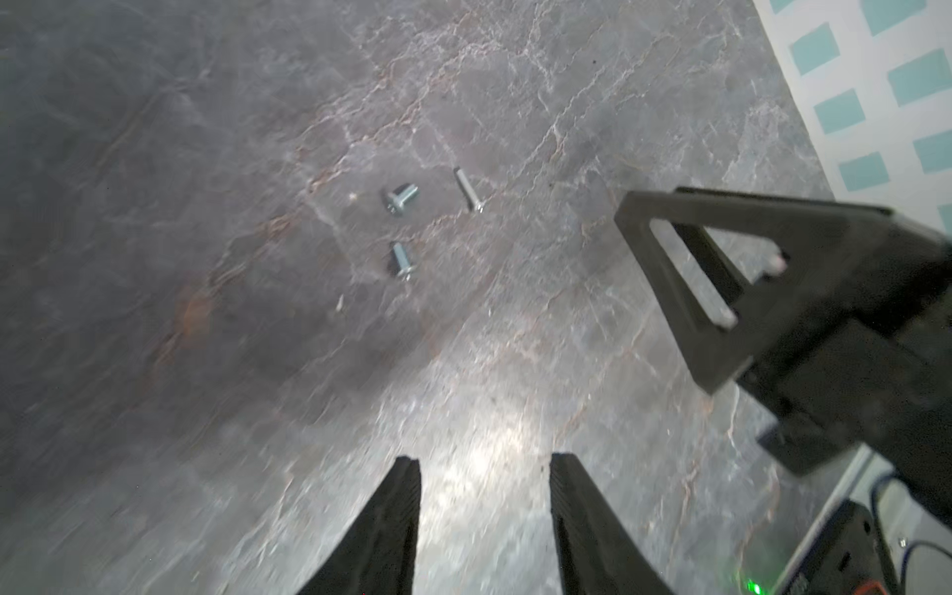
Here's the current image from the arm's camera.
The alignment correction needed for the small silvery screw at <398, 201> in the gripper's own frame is 39 mm to the left and 51 mm up.
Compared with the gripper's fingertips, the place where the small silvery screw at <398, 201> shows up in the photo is higher.
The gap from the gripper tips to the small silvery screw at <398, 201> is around 116 mm.
